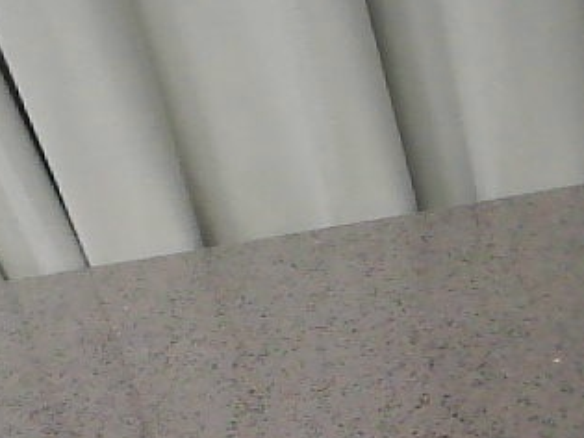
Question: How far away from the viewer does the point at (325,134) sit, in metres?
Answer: Somewhere near 0.645 m.

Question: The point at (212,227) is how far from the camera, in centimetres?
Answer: It's about 71.7 cm away.

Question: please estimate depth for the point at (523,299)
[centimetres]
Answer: Its depth is about 53.9 cm.

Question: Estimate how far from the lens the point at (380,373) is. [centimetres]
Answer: The point at (380,373) sits about 50.6 cm away.

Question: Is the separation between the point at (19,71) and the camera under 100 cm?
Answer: Yes

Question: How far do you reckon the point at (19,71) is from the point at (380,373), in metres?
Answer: That's roughly 0.337 m.

